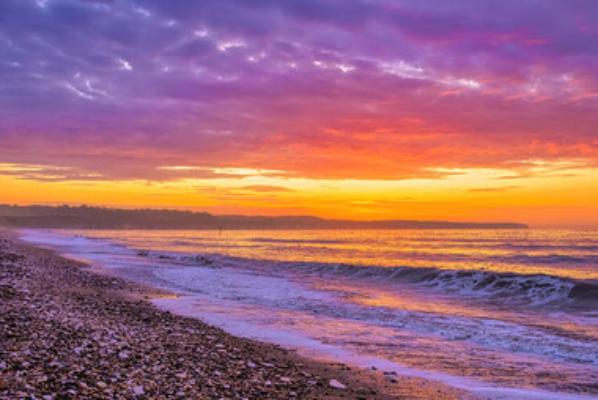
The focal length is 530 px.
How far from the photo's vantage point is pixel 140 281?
1107 inches

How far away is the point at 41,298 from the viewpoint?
52.1 feet

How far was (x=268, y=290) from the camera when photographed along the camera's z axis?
25.5 meters

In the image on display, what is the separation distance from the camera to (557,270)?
40409 mm

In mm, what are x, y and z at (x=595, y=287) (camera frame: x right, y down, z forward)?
(14889, 4446, 27254)

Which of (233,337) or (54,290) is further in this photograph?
(54,290)

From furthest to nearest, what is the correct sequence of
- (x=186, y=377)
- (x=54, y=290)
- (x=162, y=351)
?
1. (x=54, y=290)
2. (x=162, y=351)
3. (x=186, y=377)

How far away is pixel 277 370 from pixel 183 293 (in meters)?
14.4

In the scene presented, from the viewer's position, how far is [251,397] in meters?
7.66

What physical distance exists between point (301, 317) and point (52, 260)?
90.0 ft

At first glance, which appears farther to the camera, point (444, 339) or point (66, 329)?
point (444, 339)

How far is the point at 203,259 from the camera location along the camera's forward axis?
47.0 meters

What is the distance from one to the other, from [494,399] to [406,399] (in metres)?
1.50

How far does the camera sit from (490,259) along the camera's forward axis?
51.2m

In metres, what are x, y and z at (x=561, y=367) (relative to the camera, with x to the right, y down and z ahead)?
(5.53, 3.56, 11.35)

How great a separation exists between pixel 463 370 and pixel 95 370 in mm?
7024

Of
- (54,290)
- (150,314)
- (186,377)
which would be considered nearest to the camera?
(186,377)

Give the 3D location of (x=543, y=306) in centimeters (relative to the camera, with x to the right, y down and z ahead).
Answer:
(1059, 465, 2336)

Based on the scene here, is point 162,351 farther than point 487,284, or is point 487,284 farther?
point 487,284

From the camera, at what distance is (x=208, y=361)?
9560 mm

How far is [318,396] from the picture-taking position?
8199 mm

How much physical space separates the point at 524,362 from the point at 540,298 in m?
15.5

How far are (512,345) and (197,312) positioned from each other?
9559 mm
